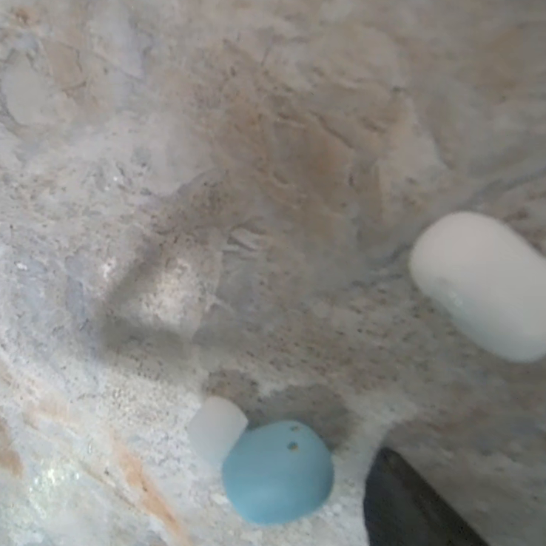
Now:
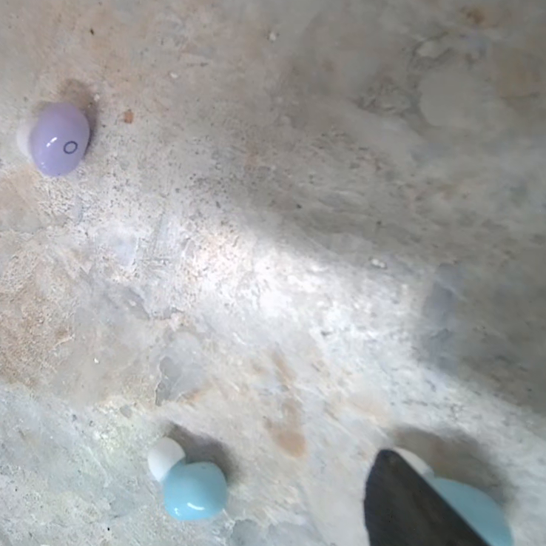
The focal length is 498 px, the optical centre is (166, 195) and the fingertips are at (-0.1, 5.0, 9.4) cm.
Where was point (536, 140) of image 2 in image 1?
[96, 125]
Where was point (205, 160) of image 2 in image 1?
out of view
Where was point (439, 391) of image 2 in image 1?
[100, 381]
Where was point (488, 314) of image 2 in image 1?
[112, 298]
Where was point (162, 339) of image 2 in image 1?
out of view
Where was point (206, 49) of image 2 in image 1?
out of view
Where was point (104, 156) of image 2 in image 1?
out of view
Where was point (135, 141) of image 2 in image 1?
out of view
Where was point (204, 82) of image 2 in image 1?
out of view
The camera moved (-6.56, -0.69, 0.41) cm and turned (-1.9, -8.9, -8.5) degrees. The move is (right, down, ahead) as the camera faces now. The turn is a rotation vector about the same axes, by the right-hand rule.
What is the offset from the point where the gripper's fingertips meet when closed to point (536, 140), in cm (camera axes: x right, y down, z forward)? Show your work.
In image 1: (96, 125)
Lens distortion: small
Without the rotation = (96, 125) rotated by (1.9, 8.9, 8.5) degrees = (186, 105)
Parallax in x = 186 - 536 = -350 px
Pixels from centre = 186 - 166 = 20 px
Depth = (focal length × move right - pixels from centre × move ahead) / parallax = (498 × (-6.56) - 20 × 0.41) / (-350) = (-3266.88 - 8.2) / (-350) = -3275.08 / (-350) = 9.4 cm
Right of the camera = (x - centre x) × depth / focal length = (536 - 166) × 9.4 / 498 = 7.0 cm
Down from the camera = (y - centre y) × depth / focal length = (140 - 195) × 9.4 / 498 = -1.0 cm
Offset = (right, down, depth) - fingertips = (7.0, -1.0, 9.4) - (-0.1, 5.0, 9.4) = (7.1, -6.0, 0.0) cm
Would the fingertips close on that exact spot? no
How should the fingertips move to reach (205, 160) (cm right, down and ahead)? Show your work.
In image 1: out of view, so can't triangulate
Depth ≈ 13.3 cm
Right of the camera = (x - centre x) × depth / focal length = (205 - 166) × 13.3 / 498 = 1.0 cm
Down from the camera = (y - centre y) × depth / focal length = (160 - 195) × 13.3 / 498 = -0.9 cm
Offset = (right, down, depth) - fingertips = (1.0, -0.9, 13.3) - (-0.1, 5.0, 9.4) = (1.1, -5.9, 3.9) cm
Would the fingertips close on that exact spot? no
